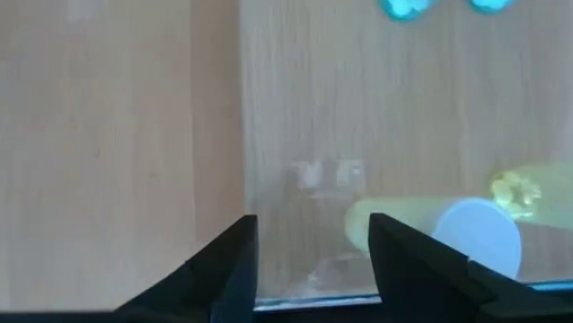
What is the depth value of pixel (267, 43)? About 0.15 m
What's the camera's distance to pixel (140, 120)? About 0.29 m
Depth estimate for pixel (44, 81), please. About 0.28 m
From the camera's point of view, is pixel (451, 243) more than 0.07 m away? Yes
Please tell me the depth of pixel (23, 133) as seen from the camera. About 0.28 m
Find the real distance, not the image one, between pixel (267, 43) and pixel (82, 299). About 0.25 m
Looking at this photo, what's the depth of pixel (82, 299)? About 0.27 m
What's the depth of pixel (320, 98) in this frame? About 0.15 m
